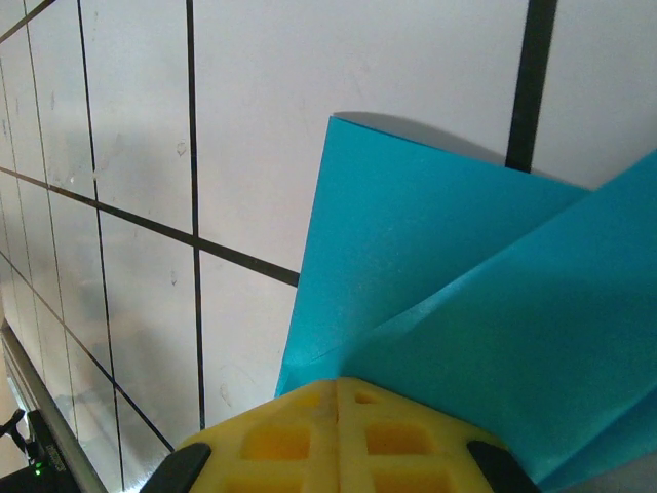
**Question:** farther from camera: the point at (x=305, y=371) or the point at (x=473, y=100)?
**Answer:** the point at (x=305, y=371)

**Question:** What is the depth value of the point at (x=315, y=258)?
**Answer:** 9.2 cm

**Question:** The point at (x=112, y=344) or the point at (x=399, y=75): which one is farther away from the camera?
**Answer:** the point at (x=112, y=344)

